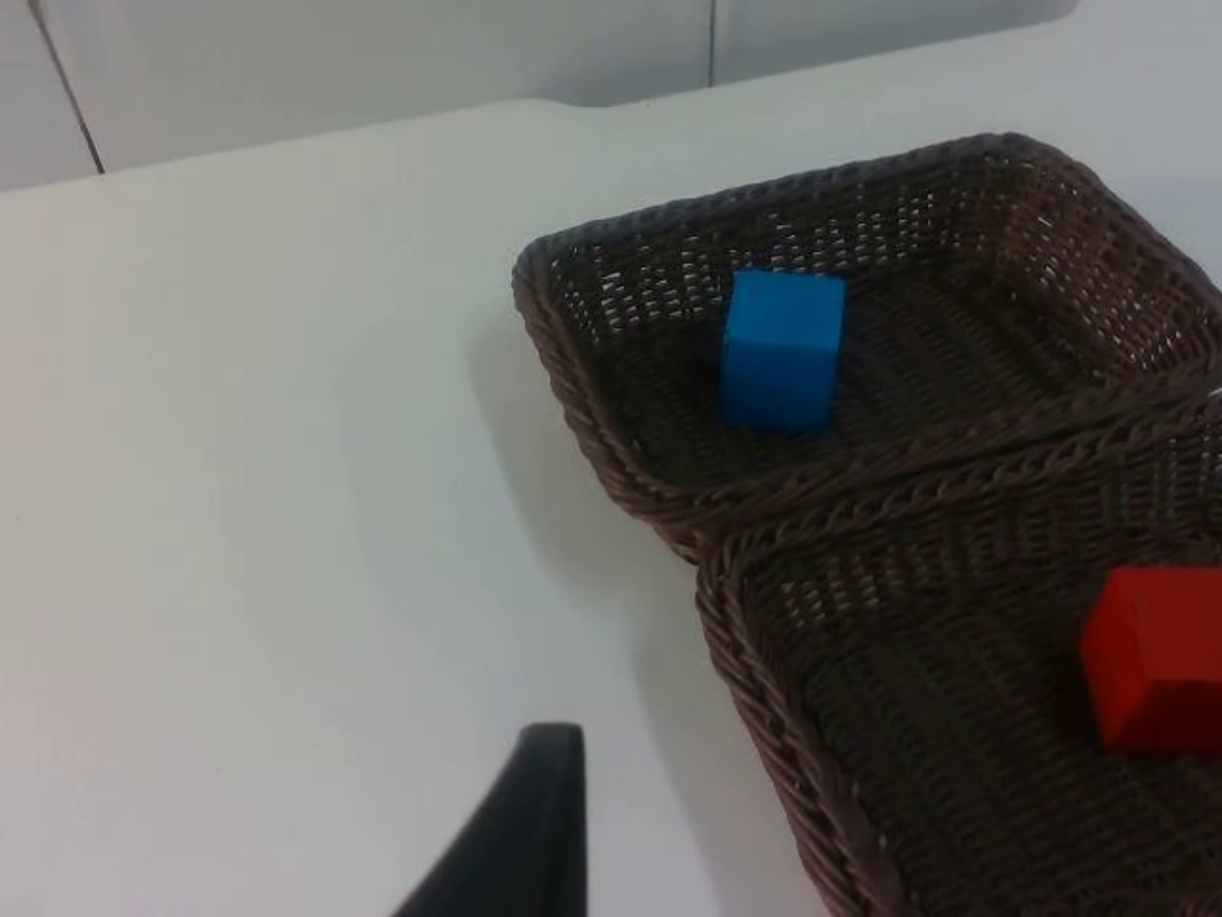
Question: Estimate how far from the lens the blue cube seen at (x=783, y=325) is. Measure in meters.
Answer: 0.504

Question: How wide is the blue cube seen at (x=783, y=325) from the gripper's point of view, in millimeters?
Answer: 48

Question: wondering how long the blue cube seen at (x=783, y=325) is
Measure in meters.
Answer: 0.069

